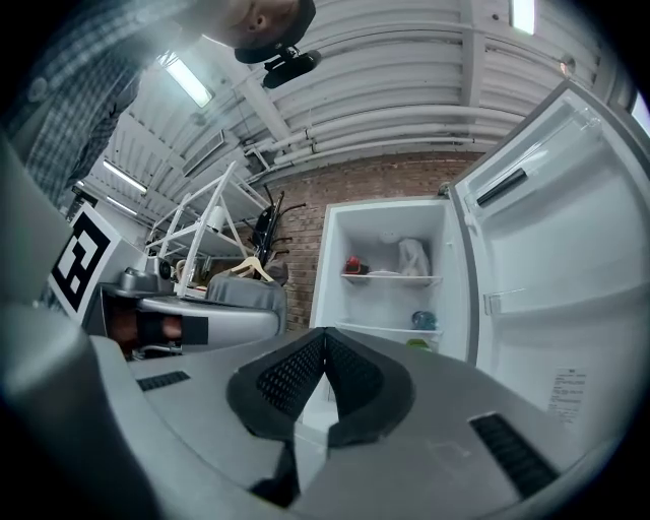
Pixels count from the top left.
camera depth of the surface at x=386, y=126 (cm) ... 108.6
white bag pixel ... x=412, y=256
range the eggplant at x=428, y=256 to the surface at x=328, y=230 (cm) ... Not in view
